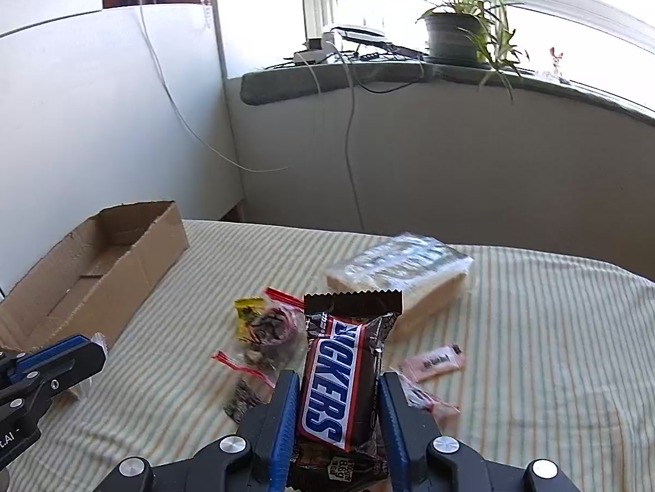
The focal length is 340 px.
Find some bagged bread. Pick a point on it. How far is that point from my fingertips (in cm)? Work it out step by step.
Where the fingertips would meet: pixel (337, 389), depth ≈ 12.9 cm
Bagged bread: pixel (415, 265), depth ≈ 26.9 cm
Forward = object depth - fingertip depth = 26.9 - 12.9 = 14.0 cm
Right of the fingertips ≈ 6.5 cm
Down from the fingertips ≈ -6.2 cm
Straight-line distance = √(forward² + right² + down²) = √(14.0² + 6.5² + (-6.2)²) = 16.6 cm
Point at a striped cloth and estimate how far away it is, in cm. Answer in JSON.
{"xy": [593, 369], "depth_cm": 20.9}
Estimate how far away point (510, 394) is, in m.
0.209
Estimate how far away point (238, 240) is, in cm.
39.7
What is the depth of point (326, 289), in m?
0.314
